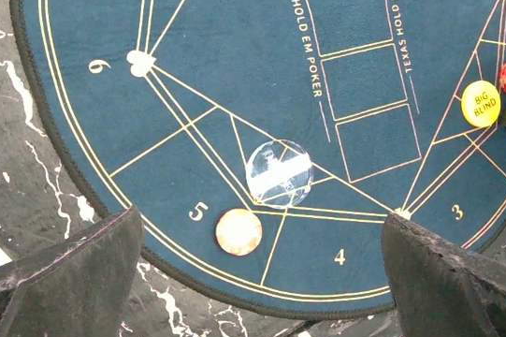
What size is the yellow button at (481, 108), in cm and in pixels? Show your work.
Actual size ≈ 5.0 cm
Opposite edges: (481, 80), (481, 126)
Size in pixels = 126 - 80 = 46 px
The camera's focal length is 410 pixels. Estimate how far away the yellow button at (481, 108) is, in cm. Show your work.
Distance = focal length · actual size / size in pixels = 410 · 5.0 / 46 = 44.6 cm
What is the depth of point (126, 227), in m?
0.134
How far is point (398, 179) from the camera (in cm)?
41.7
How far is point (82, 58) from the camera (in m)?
0.325
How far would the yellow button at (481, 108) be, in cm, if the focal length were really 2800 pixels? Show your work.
Distance = focal length · actual size / size in pixels = 2800 · 5.0 / 46 = 304.3 cm
